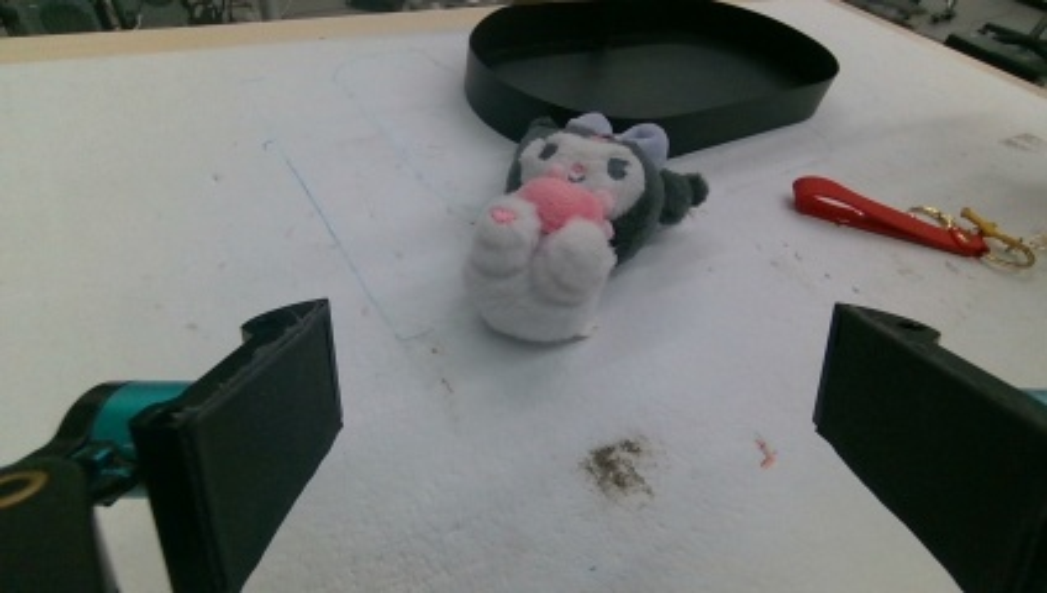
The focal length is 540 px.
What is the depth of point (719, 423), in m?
0.196
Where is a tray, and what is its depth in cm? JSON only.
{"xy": [695, 67], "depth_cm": 42.1}
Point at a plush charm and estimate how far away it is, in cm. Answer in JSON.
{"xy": [593, 193], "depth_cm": 19.4}
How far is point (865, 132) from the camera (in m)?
0.392
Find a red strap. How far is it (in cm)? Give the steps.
Location: (825, 201)
Opposite edges: (796, 191), (986, 245)
Size in the image = sqrt((986 - 796)^2 + (245 - 191)^2) = 198 px
Real size ≈ 11.3 cm
Distance = focal length * real size / size in the image = 540 * 11.3 / 198 = 30.8 cm
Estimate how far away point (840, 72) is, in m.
0.472
